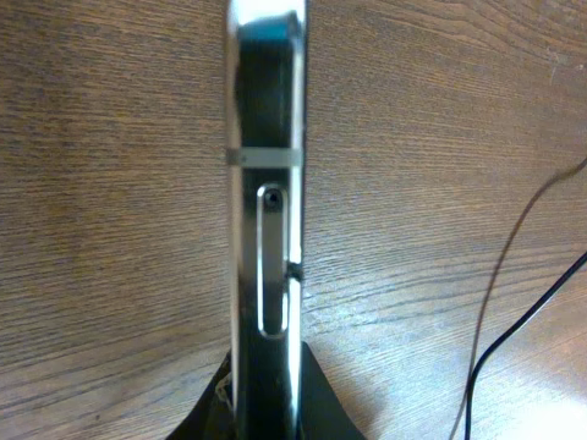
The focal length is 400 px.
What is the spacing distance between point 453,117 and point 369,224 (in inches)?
3.19

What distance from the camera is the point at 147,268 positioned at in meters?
0.149

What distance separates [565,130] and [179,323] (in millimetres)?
309

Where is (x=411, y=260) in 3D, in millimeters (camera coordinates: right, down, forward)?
(69, 24, 235)

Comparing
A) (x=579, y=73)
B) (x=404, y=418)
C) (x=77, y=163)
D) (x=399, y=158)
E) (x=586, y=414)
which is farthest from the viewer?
(x=586, y=414)

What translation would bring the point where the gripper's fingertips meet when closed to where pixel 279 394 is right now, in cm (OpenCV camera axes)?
(0.2, -0.5, -3.0)

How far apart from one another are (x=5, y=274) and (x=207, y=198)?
7.2 cm

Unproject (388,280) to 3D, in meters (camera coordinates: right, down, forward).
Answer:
(0.053, 0.034, 0.228)

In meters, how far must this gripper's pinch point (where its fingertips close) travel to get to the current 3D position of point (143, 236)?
0.077

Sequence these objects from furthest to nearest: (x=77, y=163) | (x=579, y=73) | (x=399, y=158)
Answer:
1. (x=579, y=73)
2. (x=399, y=158)
3. (x=77, y=163)

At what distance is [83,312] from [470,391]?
28.7 centimetres

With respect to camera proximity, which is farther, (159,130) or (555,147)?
(555,147)

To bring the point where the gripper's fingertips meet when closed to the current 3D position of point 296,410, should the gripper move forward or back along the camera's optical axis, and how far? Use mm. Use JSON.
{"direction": "back", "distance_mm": 29}

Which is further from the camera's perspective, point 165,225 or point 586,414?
point 586,414

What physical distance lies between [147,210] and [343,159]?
0.094 meters

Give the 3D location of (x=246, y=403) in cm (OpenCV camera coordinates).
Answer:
(-0.8, 3.0, 6.4)

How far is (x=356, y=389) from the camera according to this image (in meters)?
0.233

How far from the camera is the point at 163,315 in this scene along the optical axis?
0.157 m

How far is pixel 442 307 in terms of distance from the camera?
0.862 feet

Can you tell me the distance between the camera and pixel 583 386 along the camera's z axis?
0.446 m

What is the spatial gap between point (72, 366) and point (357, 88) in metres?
0.166

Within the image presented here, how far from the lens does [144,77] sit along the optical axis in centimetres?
13.5

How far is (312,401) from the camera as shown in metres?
0.065

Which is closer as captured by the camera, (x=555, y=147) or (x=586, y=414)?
(x=555, y=147)

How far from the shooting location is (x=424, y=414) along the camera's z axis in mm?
280

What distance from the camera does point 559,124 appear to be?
0.297m

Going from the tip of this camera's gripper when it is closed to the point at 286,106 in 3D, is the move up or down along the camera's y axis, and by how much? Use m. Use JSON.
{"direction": "up", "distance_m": 0.050}
